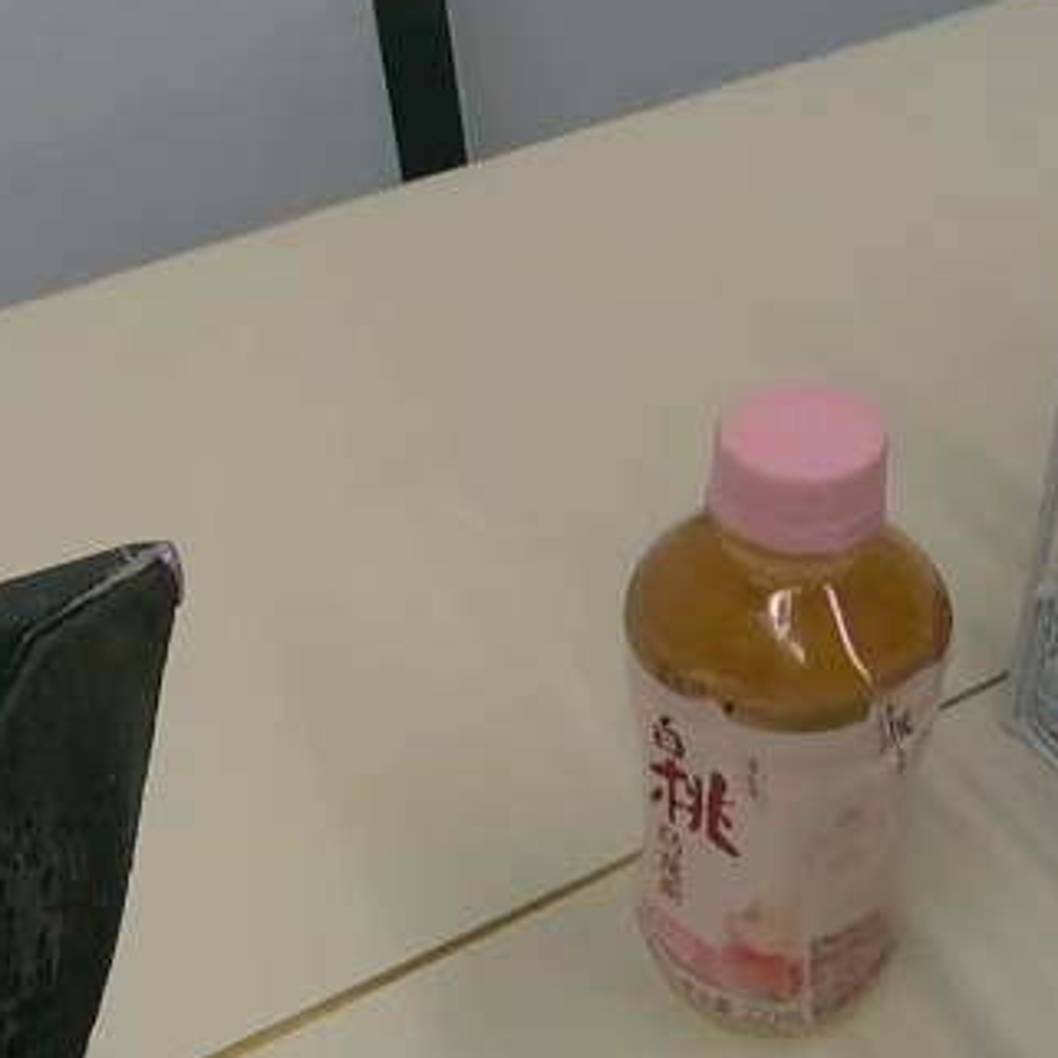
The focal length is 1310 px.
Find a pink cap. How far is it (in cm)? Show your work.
Pixel: (799, 449)
Edge pixels: (713, 468), (884, 468)
Span in pixels = 884 − 713 = 171 px
True span ≈ 2.8 cm
Depth = focal length × true span ÷ span in pixels = 1310 × 2.8 ÷ 171 = 21.5 cm
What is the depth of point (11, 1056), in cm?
6.9
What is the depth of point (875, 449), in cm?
21.9
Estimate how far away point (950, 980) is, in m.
0.31
